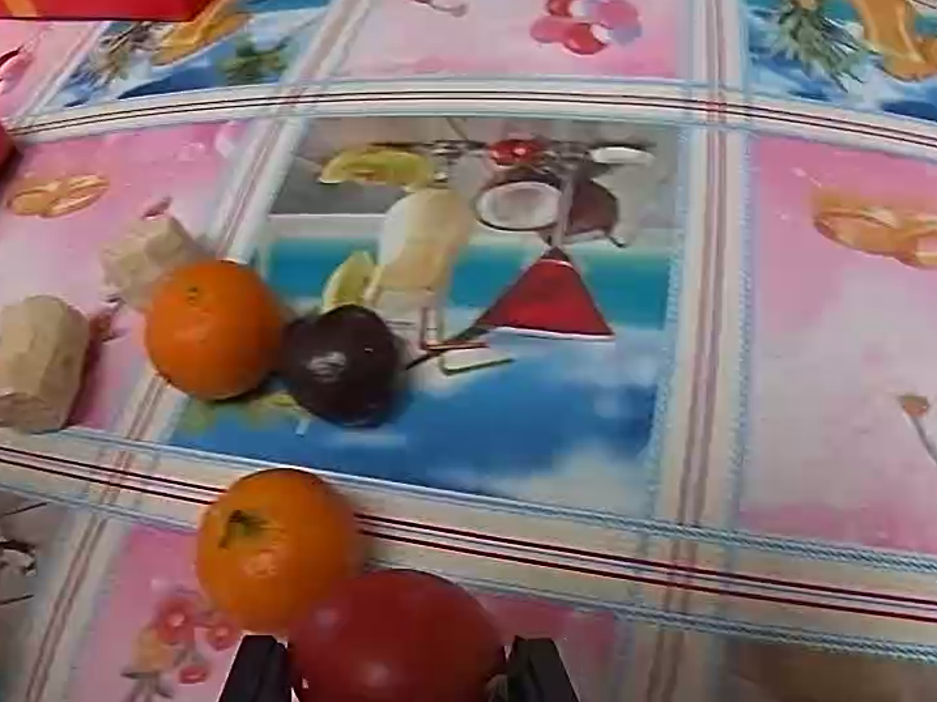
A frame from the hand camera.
**To place the dark purple fruit at 339,364 at the red tomato at 396,659, would a person move it down or up in the picture?
(A) down
(B) up**
(A)

**Does the dark purple fruit at 339,364 measure more than 14mm in width?
(A) No
(B) Yes**
(B)

**To get the dark purple fruit at 339,364 over to the red tomato at 396,659, would it have to move closer to the camera or farther from the camera?
(A) closer
(B) farther**
(A)

